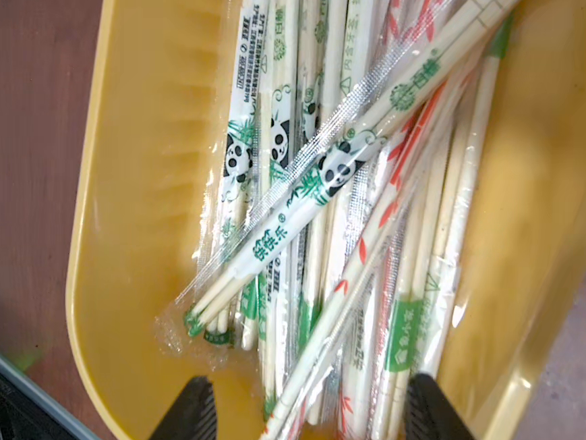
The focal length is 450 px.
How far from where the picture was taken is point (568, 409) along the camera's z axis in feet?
0.561

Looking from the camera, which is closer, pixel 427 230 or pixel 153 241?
pixel 427 230

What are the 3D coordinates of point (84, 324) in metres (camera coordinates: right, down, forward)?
(-0.084, 0.038, 0.199)

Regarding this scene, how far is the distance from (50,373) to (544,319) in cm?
33.6

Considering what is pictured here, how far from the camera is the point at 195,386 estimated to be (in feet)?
0.282

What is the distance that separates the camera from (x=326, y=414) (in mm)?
206

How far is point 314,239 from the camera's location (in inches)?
7.25

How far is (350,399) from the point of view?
0.196 metres

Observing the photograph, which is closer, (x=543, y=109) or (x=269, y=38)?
(x=543, y=109)

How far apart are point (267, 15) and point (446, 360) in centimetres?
14.6

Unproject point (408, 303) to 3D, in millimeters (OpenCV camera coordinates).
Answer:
(44, 28, 175)

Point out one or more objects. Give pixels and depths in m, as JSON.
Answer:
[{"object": "yellow tray", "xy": [137, 98], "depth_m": 0.176}]

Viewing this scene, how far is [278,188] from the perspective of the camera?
184 mm

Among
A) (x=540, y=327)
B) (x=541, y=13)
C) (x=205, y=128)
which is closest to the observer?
(x=540, y=327)

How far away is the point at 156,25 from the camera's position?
16.8cm

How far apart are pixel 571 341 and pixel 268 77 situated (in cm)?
14.5

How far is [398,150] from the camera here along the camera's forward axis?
0.154 m

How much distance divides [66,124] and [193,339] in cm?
14.2
